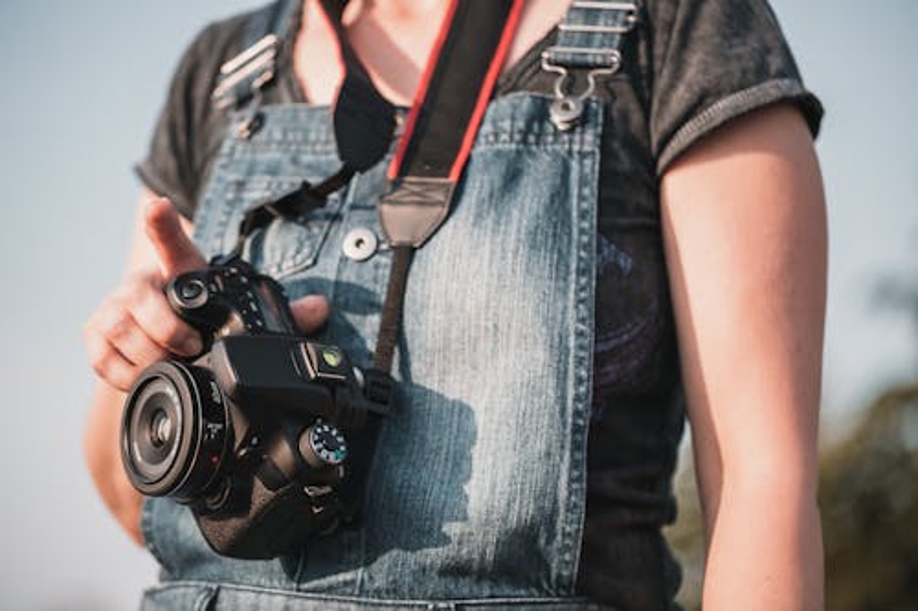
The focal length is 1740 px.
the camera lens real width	6.2 cm
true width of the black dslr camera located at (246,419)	13.6 cm
